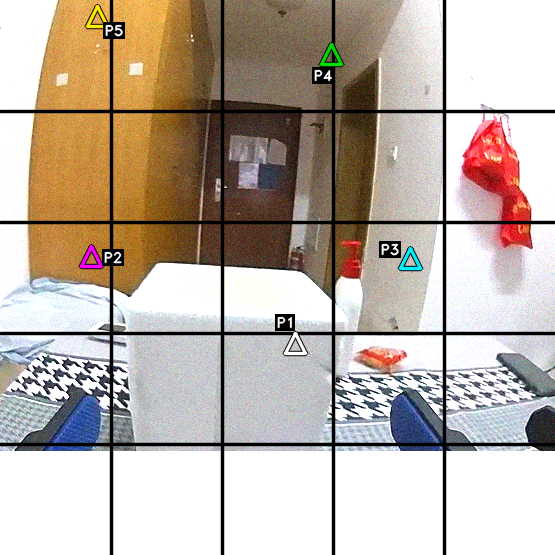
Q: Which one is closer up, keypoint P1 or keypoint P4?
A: keypoint P1
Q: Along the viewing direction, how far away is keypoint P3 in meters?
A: ~1.69 m
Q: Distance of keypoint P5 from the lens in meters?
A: ~1.29 m
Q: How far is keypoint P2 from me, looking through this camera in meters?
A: ~1.39 m
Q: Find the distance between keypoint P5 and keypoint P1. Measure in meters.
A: ~1.72 m
